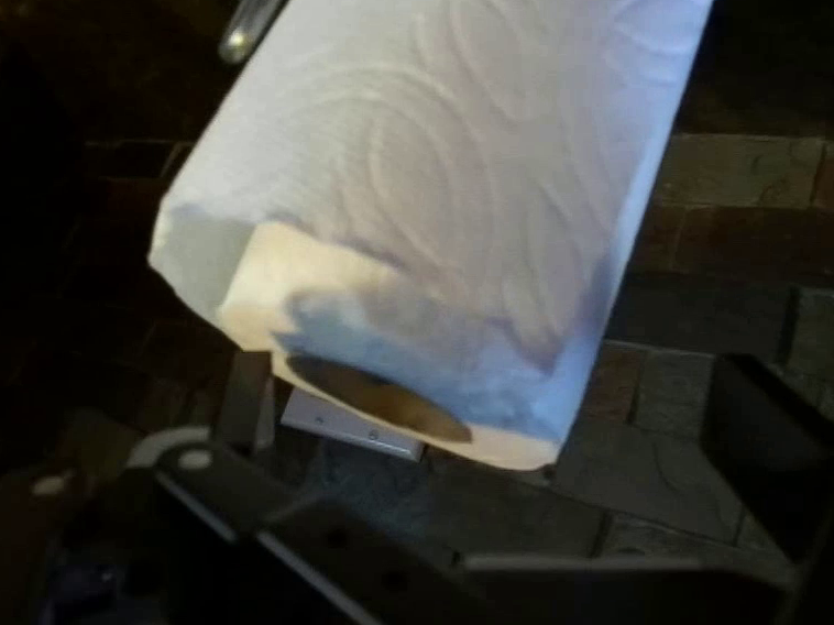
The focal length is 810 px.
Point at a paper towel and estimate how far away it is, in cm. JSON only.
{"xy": [403, 205], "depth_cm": 12.0}
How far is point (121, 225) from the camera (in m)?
0.85
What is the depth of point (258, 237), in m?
0.13
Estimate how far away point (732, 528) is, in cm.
41.4
